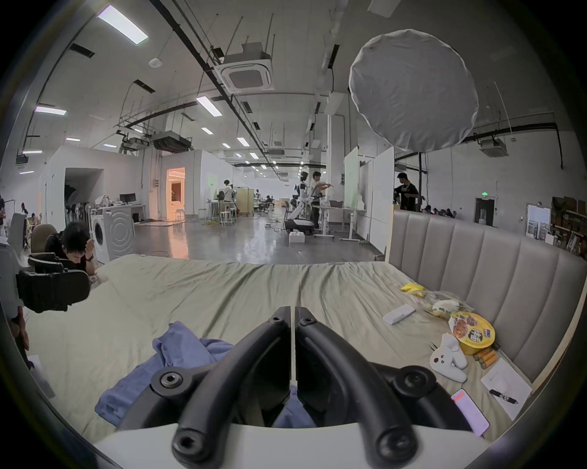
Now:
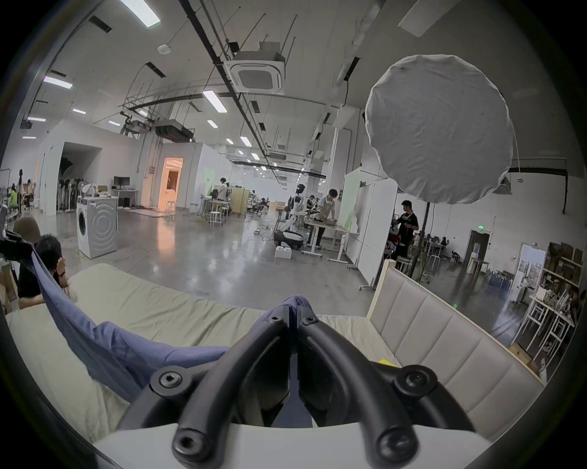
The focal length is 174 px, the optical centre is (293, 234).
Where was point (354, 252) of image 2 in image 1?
[364, 229]
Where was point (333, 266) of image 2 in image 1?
[346, 244]
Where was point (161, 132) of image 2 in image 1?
[159, 145]
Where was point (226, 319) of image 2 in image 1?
[259, 271]
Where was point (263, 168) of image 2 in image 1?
[263, 166]
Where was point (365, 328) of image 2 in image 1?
[386, 267]
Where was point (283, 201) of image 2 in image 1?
[287, 197]
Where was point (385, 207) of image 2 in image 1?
[387, 182]
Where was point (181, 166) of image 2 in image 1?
[184, 176]
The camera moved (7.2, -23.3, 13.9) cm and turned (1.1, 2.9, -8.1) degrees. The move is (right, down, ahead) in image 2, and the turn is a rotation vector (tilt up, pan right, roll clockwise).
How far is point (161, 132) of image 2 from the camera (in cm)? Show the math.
Match in image 1: (159, 145)
Lens distortion: too large to triangulate
Depth by eye ≈ 447.6 cm
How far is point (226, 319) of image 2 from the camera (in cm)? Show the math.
Match in image 1: (259, 271)
Lens distortion: too large to triangulate
Depth by eye ≈ 74.3 cm
